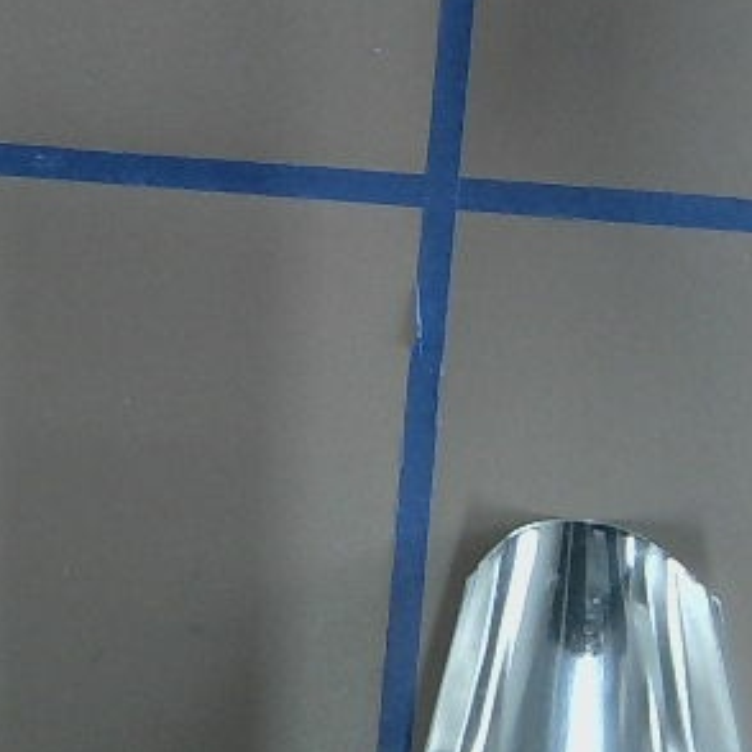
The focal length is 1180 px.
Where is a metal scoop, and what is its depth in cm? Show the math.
Location: (581, 745)
Edges: (441, 694), (727, 694)
Size in pixels = 727 - 441 = 286 px
Physical size ≈ 8.0 cm
Depth = focal length × physical size / size in pixels = 1180 × 8.0 / 286 = 33.0 cm
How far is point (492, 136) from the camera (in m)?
0.351
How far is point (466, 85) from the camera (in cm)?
35.2
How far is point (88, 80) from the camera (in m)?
0.361
